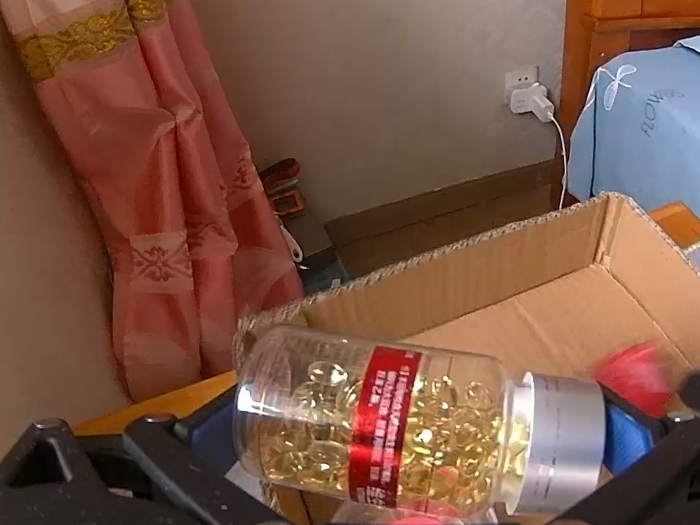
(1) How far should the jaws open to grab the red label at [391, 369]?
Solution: 0.5 inches
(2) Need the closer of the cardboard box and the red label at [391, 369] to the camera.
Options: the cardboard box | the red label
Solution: the red label
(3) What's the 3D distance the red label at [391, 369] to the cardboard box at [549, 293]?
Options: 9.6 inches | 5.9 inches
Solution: 9.6 inches
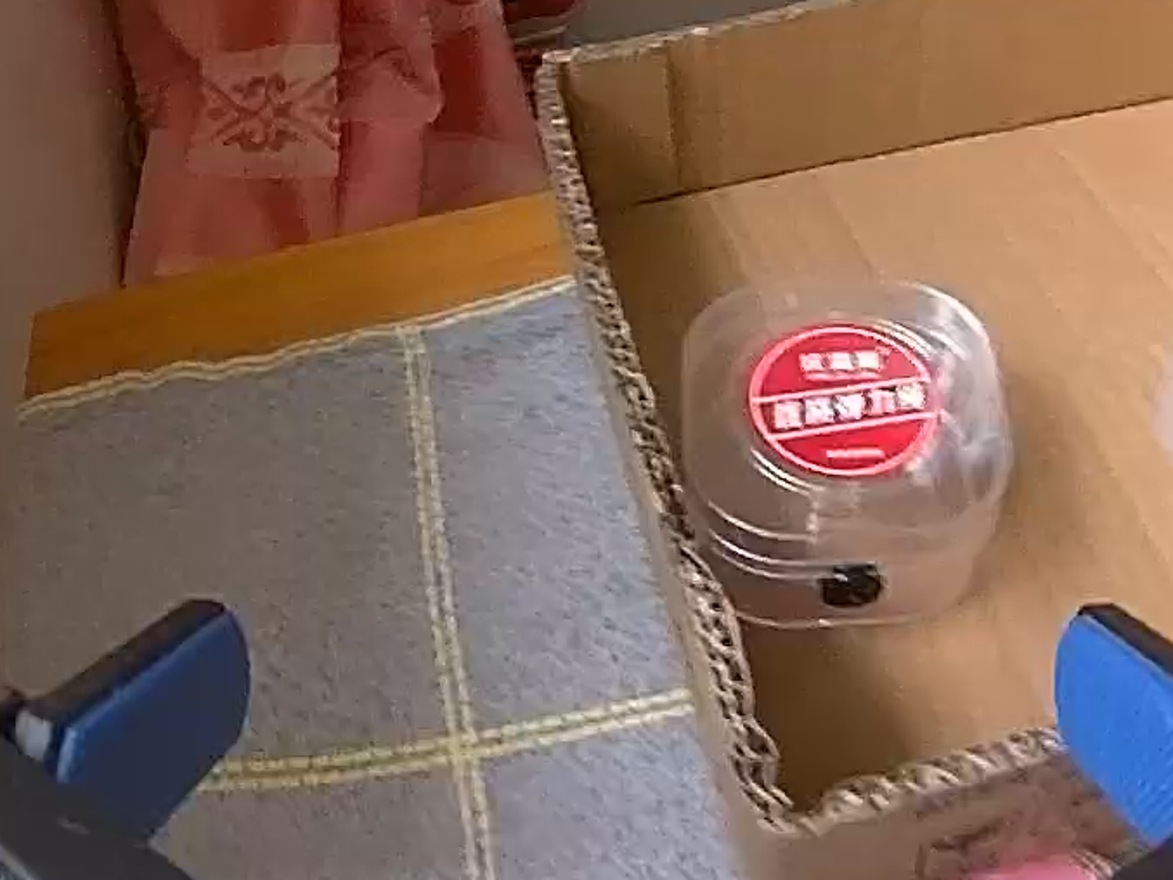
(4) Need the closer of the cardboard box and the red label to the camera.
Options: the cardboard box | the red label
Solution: the red label
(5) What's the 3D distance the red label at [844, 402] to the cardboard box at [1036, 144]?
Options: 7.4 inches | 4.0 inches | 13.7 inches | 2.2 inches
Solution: 7.4 inches
